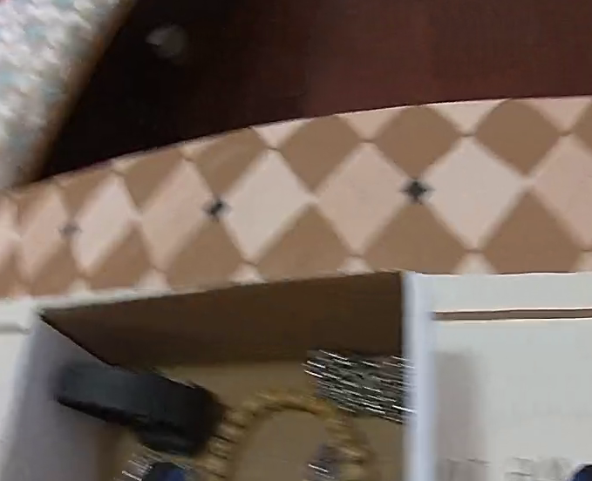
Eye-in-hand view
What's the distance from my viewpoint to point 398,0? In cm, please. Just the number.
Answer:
121
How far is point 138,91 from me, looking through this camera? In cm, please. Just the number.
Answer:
130
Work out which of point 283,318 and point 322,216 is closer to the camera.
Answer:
point 283,318
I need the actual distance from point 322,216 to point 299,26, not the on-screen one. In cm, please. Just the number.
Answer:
107
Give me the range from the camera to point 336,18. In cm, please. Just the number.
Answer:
122
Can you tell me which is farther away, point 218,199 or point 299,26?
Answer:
point 299,26
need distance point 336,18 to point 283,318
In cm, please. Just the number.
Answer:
115
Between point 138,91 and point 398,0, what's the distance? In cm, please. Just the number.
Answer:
67
